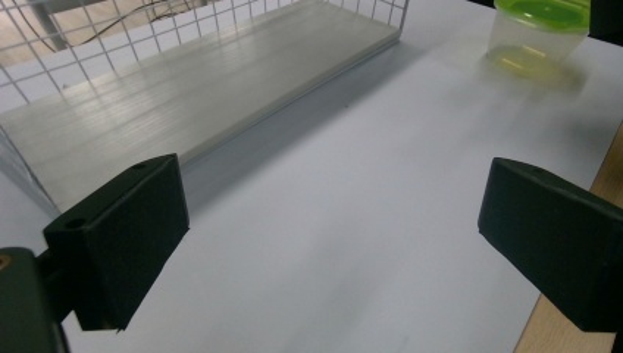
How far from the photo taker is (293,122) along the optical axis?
0.291 m

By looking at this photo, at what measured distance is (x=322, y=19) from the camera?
0.401 metres

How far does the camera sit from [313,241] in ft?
0.691

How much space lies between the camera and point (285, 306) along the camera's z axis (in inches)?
7.18

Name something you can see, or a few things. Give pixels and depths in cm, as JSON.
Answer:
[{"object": "container", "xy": [541, 33], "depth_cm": 31.6}]

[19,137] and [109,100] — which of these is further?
[109,100]

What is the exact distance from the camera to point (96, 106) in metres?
0.274

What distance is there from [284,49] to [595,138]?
0.317 metres

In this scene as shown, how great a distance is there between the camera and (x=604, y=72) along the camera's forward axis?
0.372 m

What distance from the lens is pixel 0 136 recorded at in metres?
0.247

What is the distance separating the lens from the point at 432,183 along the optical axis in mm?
248

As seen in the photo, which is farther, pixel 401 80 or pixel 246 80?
pixel 401 80

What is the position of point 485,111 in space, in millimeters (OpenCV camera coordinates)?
(172, -65, 313)

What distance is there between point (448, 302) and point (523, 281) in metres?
0.053

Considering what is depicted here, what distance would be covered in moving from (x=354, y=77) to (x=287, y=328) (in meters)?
0.262

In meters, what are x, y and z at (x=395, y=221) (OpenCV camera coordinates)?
(0.059, 0.031, 0.224)

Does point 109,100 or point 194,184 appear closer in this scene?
point 194,184

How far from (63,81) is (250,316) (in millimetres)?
306
